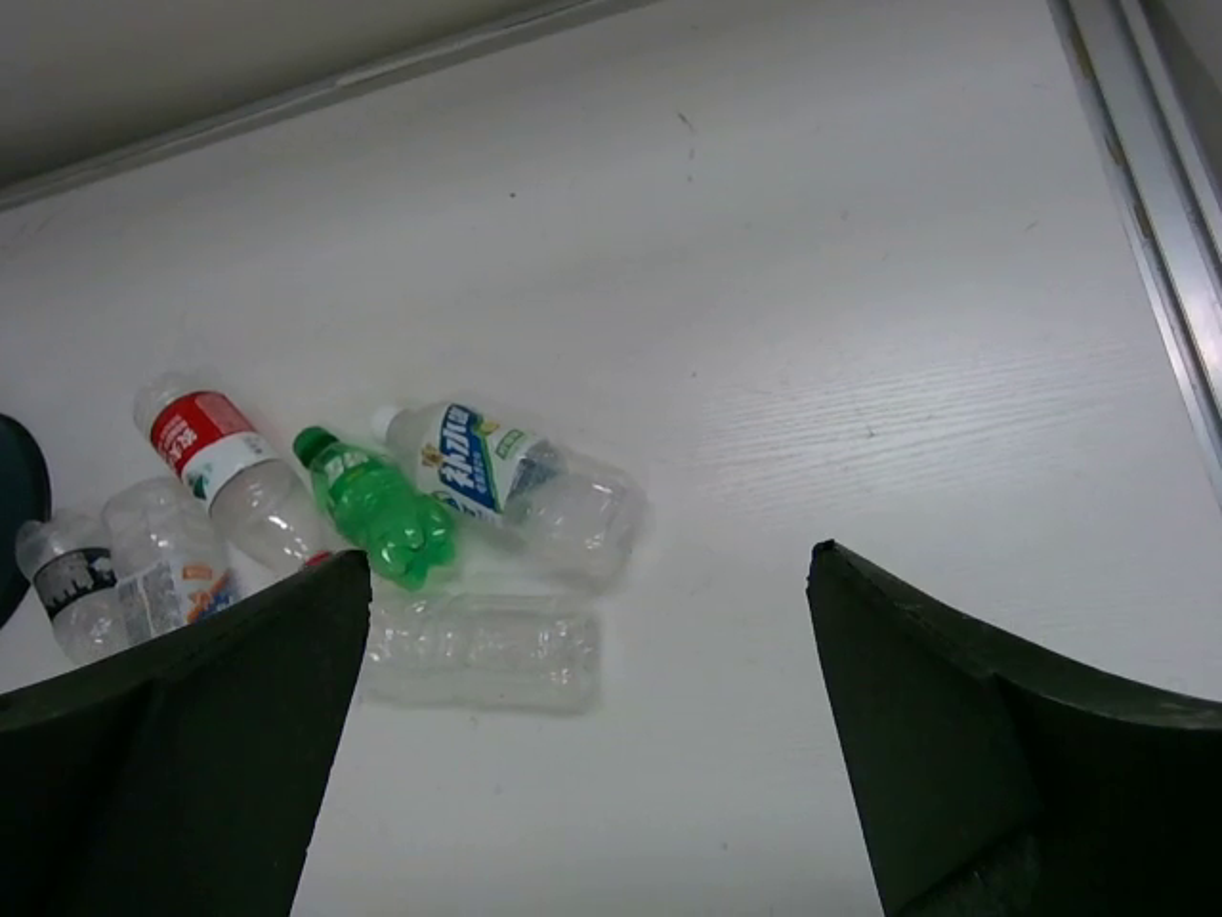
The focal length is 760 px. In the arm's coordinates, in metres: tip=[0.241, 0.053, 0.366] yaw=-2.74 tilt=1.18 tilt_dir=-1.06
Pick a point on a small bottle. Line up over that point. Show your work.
Small bottle: at (405, 530)
Spot straight below the gripper: (753, 648)
Offset right in the image ≈ -0.212 m
Offset up in the image ≈ 0.076 m
Image right, in the arm's axes = (cos(yaw), sin(yaw)) = (cos(-2.74), sin(-2.74)) = (-0.920, -0.391)
Image up, in the arm's axes = (-sin(yaw), cos(yaw)) = (0.391, -0.920)
Move = offset right × image right + offset up × image up = -0.212 × (-0.920, -0.391) + 0.076 × (0.391, -0.920) = (0.225, 0.013) m
Target = tip + move = (0.241, 0.053) + (0.225, 0.013) = (0.466, 0.066) m
Distance to move = √(0.225² + 0.013²) = 0.225 m
Already lined up (within 0.02 m)? 0.225 ≥ 0.02, so no
